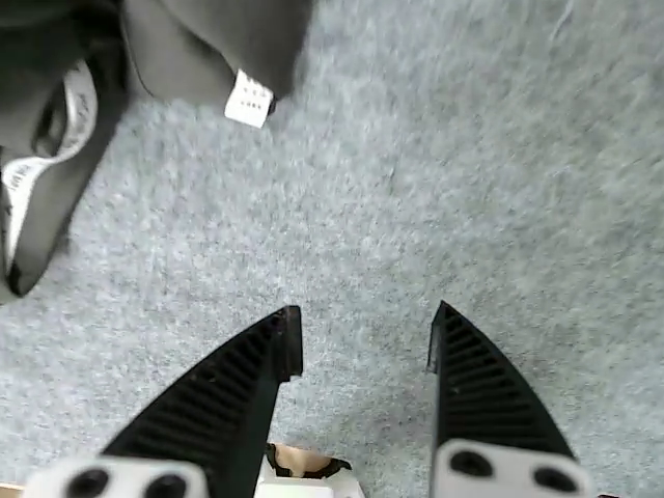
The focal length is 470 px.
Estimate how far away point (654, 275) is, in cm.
20.8
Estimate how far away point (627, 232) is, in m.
0.197
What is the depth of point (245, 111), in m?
0.151
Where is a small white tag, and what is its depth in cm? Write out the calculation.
Position in the image: (250, 104)
Opposite edges: (231, 92), (271, 106)
Span in the image = √((271 - 231)² + (106 - 92)²) = 42 px
Physical span ≈ 1.4 cm
Distance from the camera = focal length · physical span / span in the image = 470 · 1.4 / 42 = 15.7 cm
